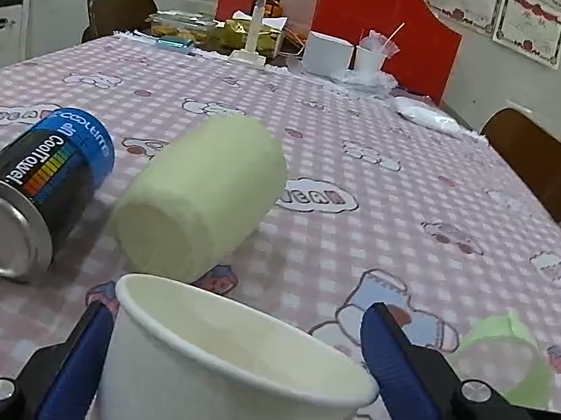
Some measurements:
[request] If a depth cutoff kept only the closer of the white paper cup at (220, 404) and the pale green cylinder at (209, 190), would the white paper cup be kept?
A. no
B. yes
[reply] B.
[request] If a radar at the camera scanned the scene, which of the white paper cup or the pale green cylinder at (209, 190) would give the longer echo delay?
A. the white paper cup
B. the pale green cylinder
[reply] B.
